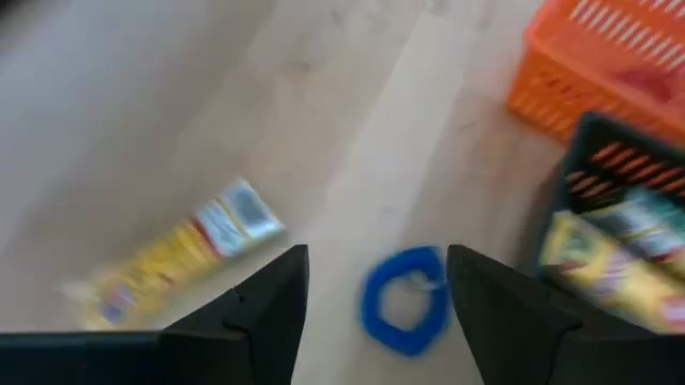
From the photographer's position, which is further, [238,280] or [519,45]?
[519,45]

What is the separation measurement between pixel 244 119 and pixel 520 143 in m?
0.17

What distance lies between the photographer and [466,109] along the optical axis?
21.4cm

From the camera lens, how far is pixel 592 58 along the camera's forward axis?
228 mm

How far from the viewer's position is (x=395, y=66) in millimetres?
224

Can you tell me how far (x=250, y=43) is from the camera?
0.23 metres

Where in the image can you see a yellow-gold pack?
(177, 262)

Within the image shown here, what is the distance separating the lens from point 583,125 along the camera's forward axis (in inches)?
6.30

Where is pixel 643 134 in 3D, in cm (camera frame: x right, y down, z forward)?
(13.5, -2.8, 15.5)

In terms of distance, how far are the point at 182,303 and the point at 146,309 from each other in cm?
1.7

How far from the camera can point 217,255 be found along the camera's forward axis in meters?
0.18

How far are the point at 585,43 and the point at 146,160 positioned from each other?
0.29 metres

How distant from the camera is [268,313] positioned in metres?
0.07

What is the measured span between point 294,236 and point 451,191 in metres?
0.09

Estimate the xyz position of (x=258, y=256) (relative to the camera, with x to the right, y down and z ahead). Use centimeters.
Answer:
(-4.5, 3.1, 17.9)

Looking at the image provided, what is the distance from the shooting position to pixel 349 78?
0.22m

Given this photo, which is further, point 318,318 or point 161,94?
point 161,94

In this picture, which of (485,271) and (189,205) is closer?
(485,271)
